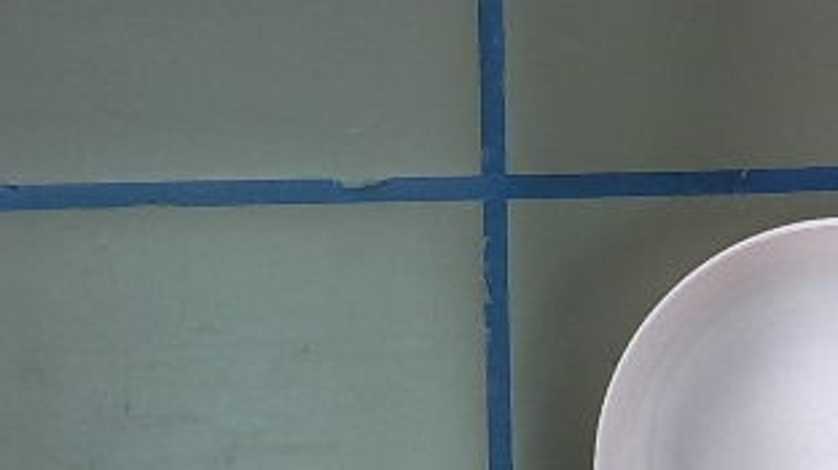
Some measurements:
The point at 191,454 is 0.0 cm above the tabletop.
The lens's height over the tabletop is 50.6 cm.
